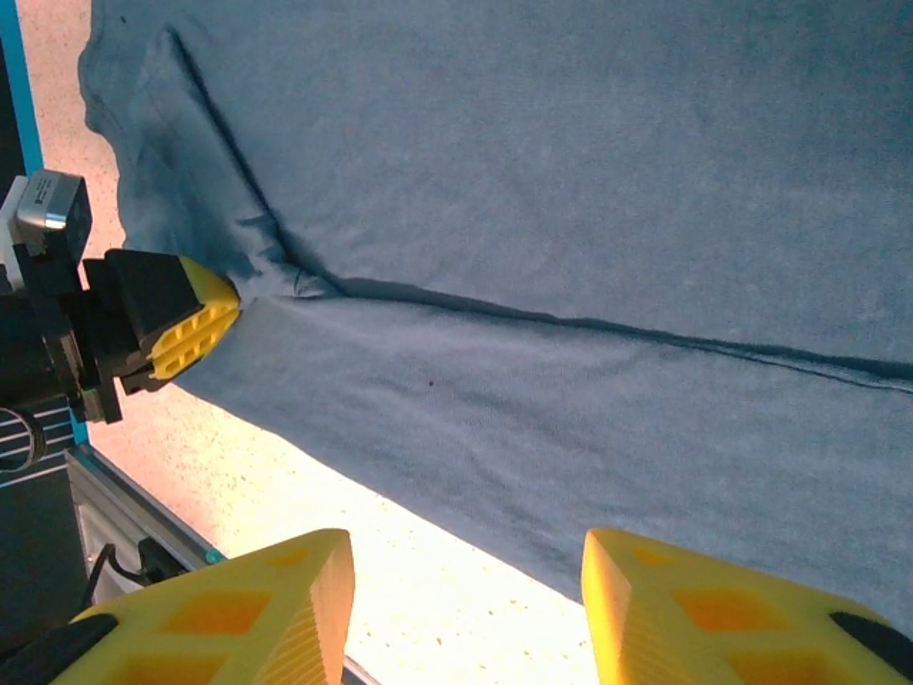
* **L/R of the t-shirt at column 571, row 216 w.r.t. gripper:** right
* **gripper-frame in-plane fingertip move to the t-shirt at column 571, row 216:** 3.8 centimetres right, 2.6 centimetres up
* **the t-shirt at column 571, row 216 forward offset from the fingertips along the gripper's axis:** 13.3 centimetres
